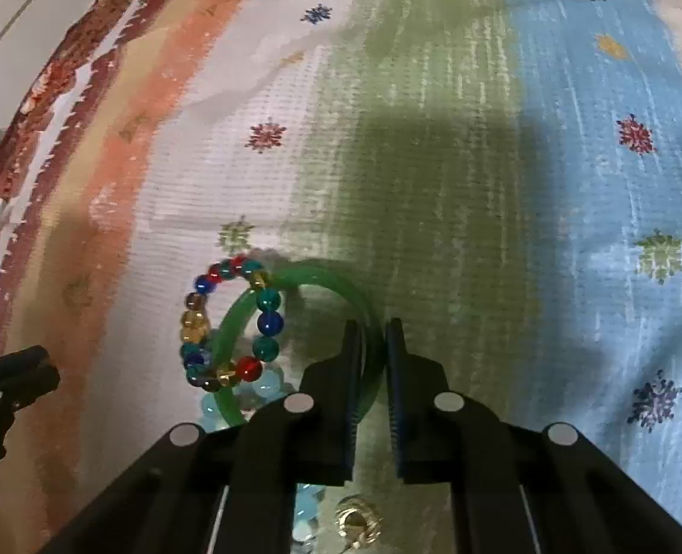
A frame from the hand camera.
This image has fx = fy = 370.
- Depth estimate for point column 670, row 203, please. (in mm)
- Close to 105 mm.
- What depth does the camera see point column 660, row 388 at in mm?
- Around 92 mm.
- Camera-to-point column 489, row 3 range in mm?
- Roughly 170 mm.
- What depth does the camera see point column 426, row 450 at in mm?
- I'd estimate 65 mm.
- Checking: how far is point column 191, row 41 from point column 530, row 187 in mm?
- About 307 mm, straight-line.
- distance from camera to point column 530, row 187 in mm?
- Depth: 134 mm.
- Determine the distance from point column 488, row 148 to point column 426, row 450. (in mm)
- 130 mm
